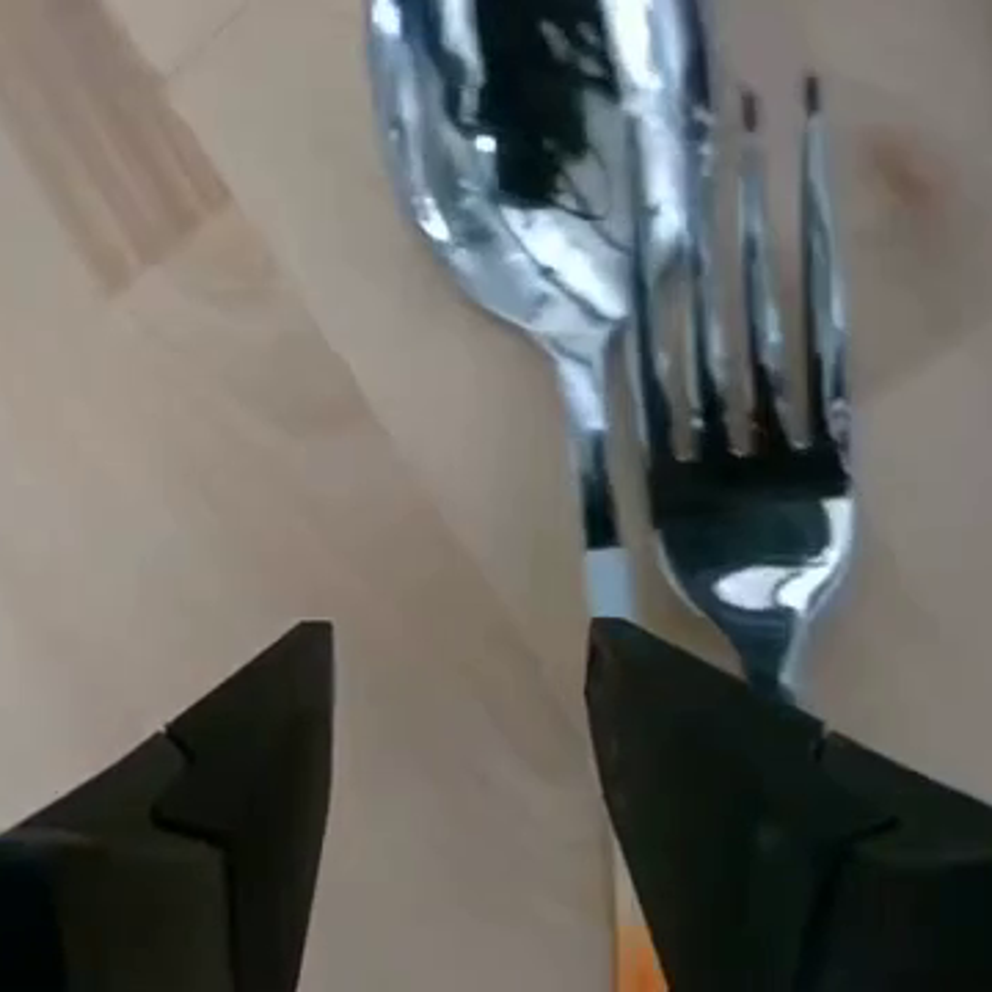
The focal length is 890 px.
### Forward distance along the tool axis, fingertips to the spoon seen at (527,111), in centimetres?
~2.6 centimetres

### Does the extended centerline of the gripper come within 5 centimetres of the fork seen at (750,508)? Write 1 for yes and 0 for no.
1

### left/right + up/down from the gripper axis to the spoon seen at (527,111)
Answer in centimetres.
0.9 centimetres to the right / 6.2 centimetres up

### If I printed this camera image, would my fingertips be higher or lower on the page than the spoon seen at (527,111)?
lower

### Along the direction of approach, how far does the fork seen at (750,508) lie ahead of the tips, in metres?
~0.008 metres

